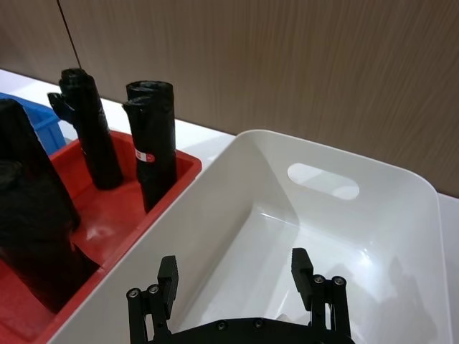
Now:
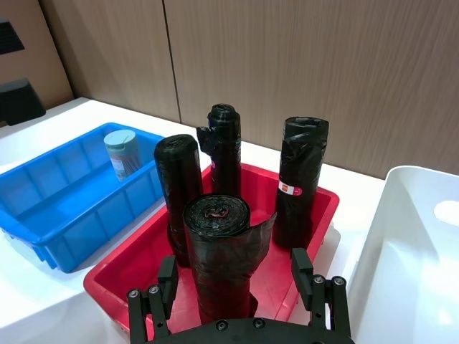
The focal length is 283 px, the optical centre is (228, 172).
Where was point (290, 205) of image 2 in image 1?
[145, 172]
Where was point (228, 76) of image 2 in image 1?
[123, 41]
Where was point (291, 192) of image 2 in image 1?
[144, 159]
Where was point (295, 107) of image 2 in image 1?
[190, 74]
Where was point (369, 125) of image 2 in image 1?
[256, 91]
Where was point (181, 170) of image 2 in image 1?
[0, 138]
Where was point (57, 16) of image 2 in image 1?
out of view
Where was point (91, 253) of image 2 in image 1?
out of view
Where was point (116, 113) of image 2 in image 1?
[21, 84]
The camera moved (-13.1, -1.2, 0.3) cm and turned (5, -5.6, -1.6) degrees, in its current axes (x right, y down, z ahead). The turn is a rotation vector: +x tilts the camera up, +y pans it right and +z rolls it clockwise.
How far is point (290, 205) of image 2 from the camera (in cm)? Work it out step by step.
Same point in image 1: (145, 172)
Lens distortion: small
Corrected for the turn = (145, 172) rotated by (-5, 5.6, 1.6) degrees = (174, 195)
Shift in x = 174 - 290 = -116 px
Pixels from centre = 174 - 228 = -54 px
Depth = (focal length * move right - pixels from centre * move ahead) / shift = (283 * (-13.1) - (-54) * 0.3) / (-116) = (-3707.3 - (-16.2)) / (-116) = -3691.1 / (-116) = 31.8 cm
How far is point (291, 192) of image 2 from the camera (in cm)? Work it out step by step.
Same point in image 1: (144, 159)
Lens distortion: small
Corrected for the turn = (144, 159) rotated by (-5, 5.6, 1.6) degrees = (173, 182)
Shift in x = 173 - 291 = -118 px
Pixels from centre = 173 - 228 = -55 px
Depth = (focal length * move right - pixels from centre * move ahead) / shift = (283 * (-13.1) - (-55) * 0.3) / (-118) = (-3707.3 - (-16.5)) / (-118) = -3690.8 / (-118) = 31.3 cm
